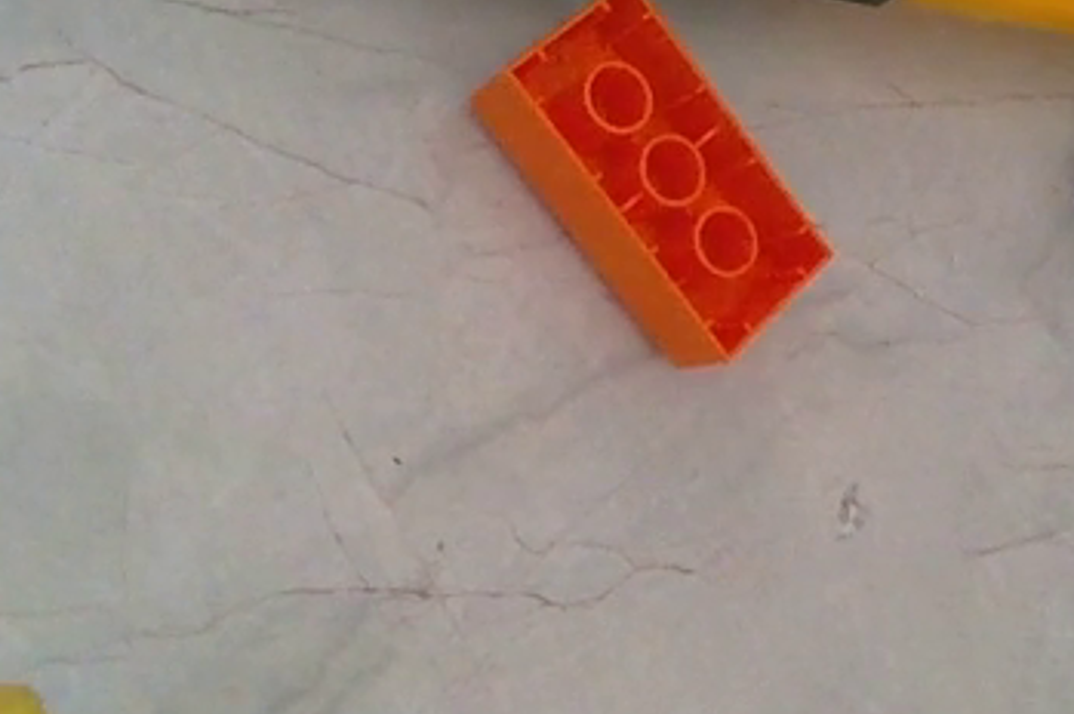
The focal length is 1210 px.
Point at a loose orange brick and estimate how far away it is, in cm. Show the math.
Location: (650, 173)
Edge pixels: (548, 39), (764, 323)
Span in the image = sqrt((764 - 548)^2 + (323 - 39)^2) = 357 px
Actual span ≈ 6.3 cm
Distance = focal length * actual span / span in the image = 1210 * 6.3 / 357 = 21.4 cm
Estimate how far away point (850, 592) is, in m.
0.244
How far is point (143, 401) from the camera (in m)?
0.190
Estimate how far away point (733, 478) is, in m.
0.236
